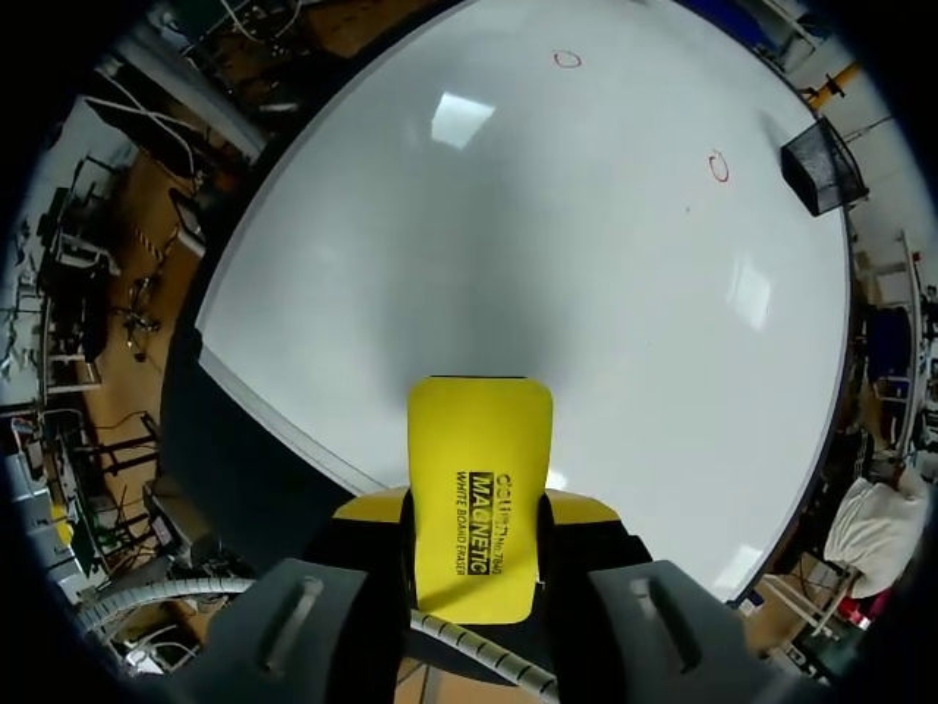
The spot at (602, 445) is 0.0 cm above the work surface.
